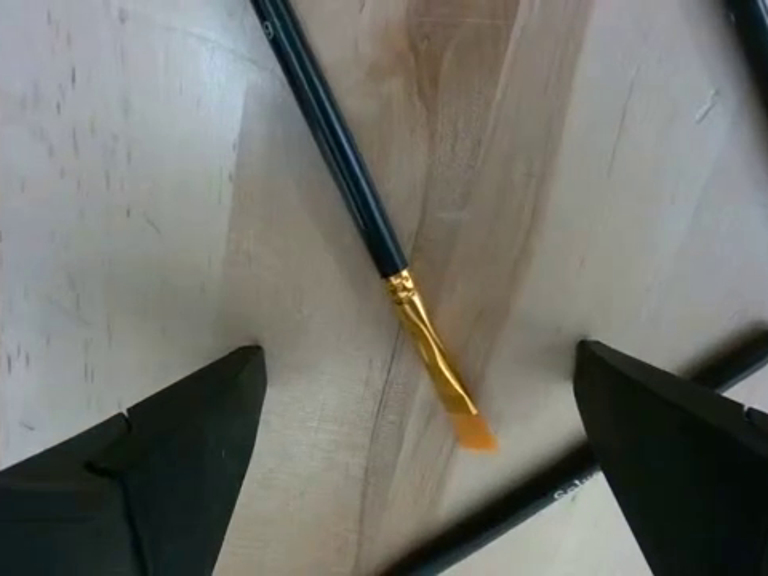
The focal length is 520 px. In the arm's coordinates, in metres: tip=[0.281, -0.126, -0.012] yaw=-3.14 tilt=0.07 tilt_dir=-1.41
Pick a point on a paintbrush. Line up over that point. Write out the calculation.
Paintbrush: pixel (440, 370)
Spot straight below the gripper: (429, 364)
Offset right in the image ≈ 0.003 m
Offset up in the image ≈ -0.001 m
Image right, in the arm's axes = (cos(yaw), sin(yaw)) = (cos(-3.14), sin(-3.14)) = (-1.000, -0.002)
Image up, in the arm's axes = (-sin(yaw), cos(yaw)) = (0.002, -1.000)
Move = offset right * image right + offset up * image up = 0.003 * (-1.000, -0.002) + (-0.001) * (0.002, -1.000) = (-0.003, 0.001) m
Target = tip + move = (0.281, -0.126) + (-0.003, 0.001) = (0.278, -0.125) m
Length of the move = sqrt((-0.003)^2 + 0.001^2) = 0.003 m
Already lined up (within 0.02 m)? 0.003 < 0.02, so yes
